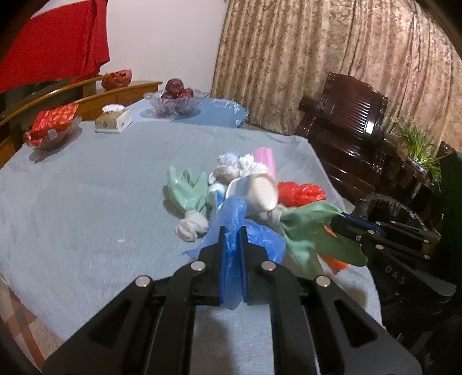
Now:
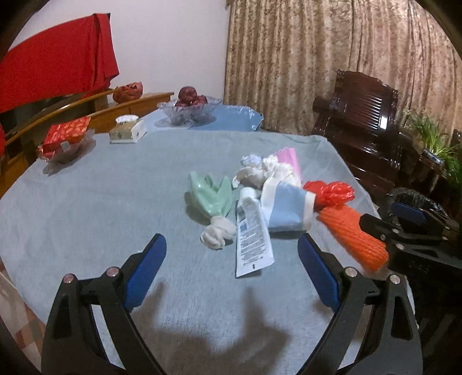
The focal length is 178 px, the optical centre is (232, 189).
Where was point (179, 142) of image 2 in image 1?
[162, 134]
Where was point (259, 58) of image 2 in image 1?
[251, 53]
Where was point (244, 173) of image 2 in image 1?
[220, 170]
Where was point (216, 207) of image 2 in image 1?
[191, 202]
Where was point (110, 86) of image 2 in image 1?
[100, 73]
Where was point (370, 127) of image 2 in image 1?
[355, 130]
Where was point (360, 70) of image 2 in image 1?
[352, 74]
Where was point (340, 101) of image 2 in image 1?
[327, 103]
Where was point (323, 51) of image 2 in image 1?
[317, 52]
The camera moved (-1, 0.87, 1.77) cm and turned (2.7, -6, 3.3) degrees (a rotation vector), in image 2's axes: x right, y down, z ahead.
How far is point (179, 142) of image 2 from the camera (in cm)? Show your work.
In image 1: (162, 134)
Lens distortion: too large to triangulate
Estimated depth ~ 48.8 cm
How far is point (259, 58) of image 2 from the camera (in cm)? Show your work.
In image 1: (251, 53)
Lens distortion: too large to triangulate
Estimated depth ~ 185.1 cm
